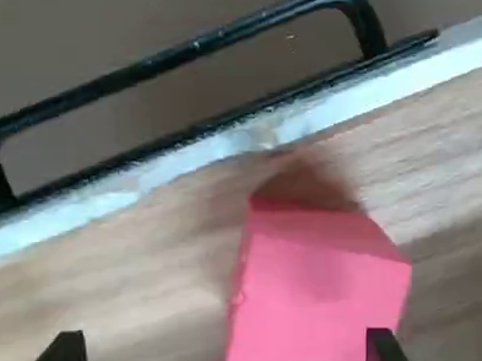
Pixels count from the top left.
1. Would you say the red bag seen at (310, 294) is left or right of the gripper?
right
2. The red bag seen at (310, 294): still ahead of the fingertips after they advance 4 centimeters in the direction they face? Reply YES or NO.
NO
